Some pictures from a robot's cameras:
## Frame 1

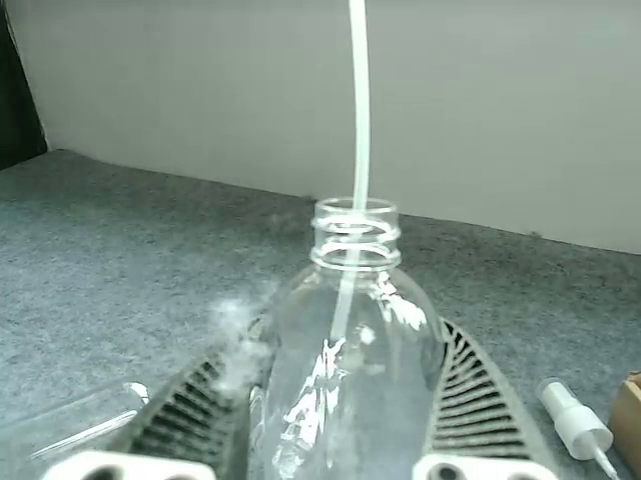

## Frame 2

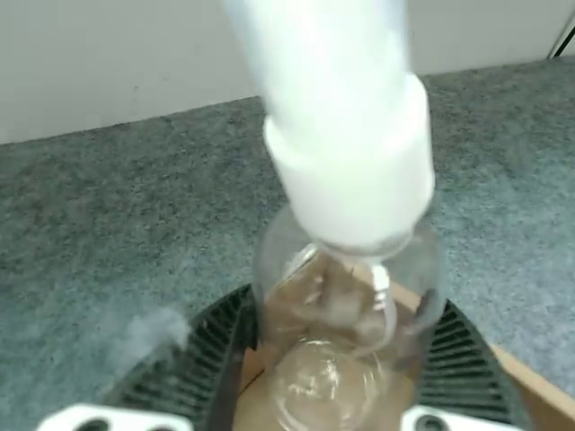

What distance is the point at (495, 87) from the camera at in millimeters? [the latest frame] 280
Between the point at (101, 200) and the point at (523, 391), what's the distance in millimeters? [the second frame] 200
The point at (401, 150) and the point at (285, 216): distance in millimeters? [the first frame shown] 143
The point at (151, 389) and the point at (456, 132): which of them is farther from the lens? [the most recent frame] point at (456, 132)
